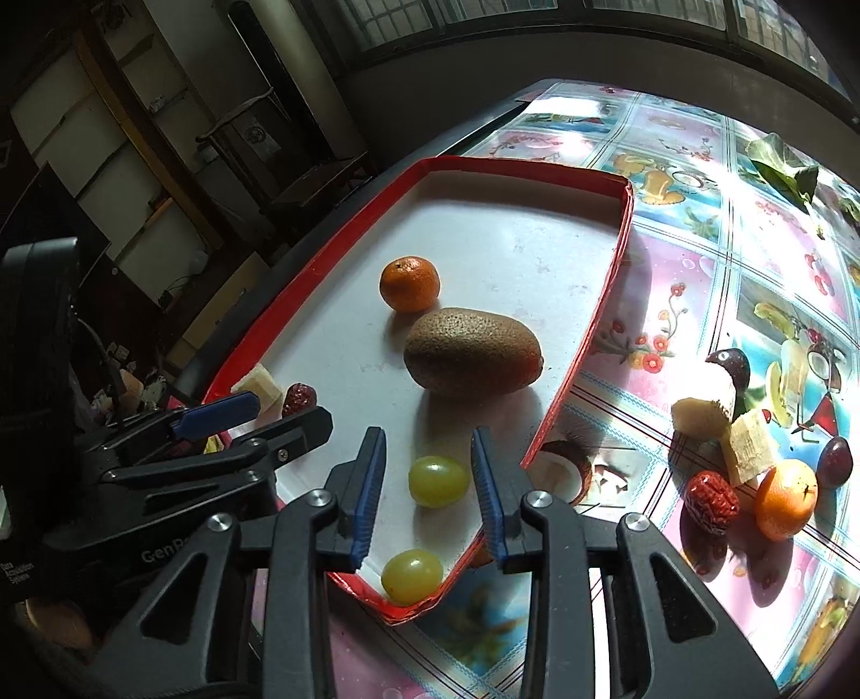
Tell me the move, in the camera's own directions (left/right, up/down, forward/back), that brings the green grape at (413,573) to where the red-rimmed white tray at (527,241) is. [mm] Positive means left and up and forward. [-74, +163, +103]
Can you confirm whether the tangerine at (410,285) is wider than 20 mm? Yes
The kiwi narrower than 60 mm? Yes
